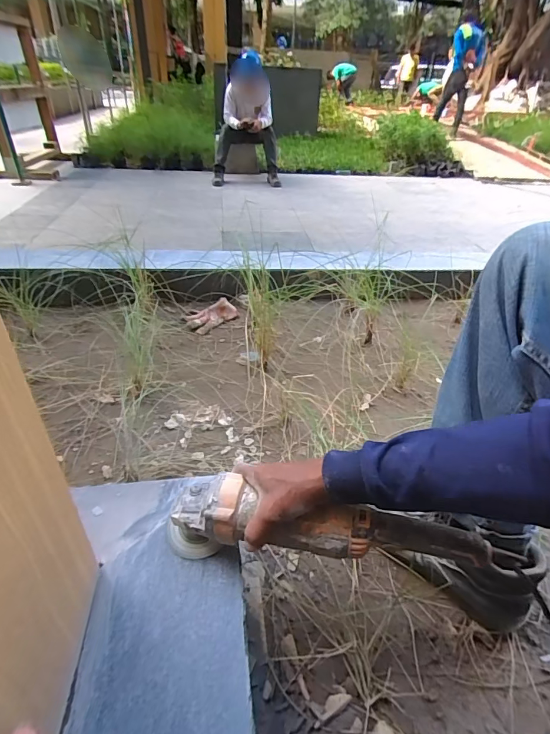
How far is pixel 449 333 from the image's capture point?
1221mm

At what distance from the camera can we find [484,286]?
1.461 feet

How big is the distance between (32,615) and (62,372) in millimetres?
732

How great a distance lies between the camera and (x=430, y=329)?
48.13 inches

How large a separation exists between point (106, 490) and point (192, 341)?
0.587 meters

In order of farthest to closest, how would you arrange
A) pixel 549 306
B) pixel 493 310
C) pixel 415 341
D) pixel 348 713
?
pixel 415 341 → pixel 348 713 → pixel 493 310 → pixel 549 306

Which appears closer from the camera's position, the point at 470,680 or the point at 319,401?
the point at 470,680

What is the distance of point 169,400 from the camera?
2.993 ft

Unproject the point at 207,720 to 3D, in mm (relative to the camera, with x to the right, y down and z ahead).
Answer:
(-63, 330, 377)

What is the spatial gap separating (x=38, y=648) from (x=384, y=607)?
0.446 metres

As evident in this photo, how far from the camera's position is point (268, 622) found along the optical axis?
0.549 metres

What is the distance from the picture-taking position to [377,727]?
46.1 centimetres

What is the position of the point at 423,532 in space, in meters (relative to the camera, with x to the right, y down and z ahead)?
(0.160, 0.179, 0.439)

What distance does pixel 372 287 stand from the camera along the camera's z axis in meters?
1.213

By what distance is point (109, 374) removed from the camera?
3.158ft

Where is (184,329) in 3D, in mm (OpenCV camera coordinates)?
(-257, -105, 1141)

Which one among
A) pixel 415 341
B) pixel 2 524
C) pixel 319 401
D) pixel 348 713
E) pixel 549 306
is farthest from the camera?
pixel 415 341

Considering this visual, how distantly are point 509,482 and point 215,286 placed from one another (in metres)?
1.052

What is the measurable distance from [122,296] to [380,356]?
28.68 inches

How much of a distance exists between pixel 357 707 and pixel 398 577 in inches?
7.35

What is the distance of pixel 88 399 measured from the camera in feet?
2.942

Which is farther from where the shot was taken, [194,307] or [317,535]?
[194,307]

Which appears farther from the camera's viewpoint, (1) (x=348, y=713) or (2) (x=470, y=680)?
(2) (x=470, y=680)
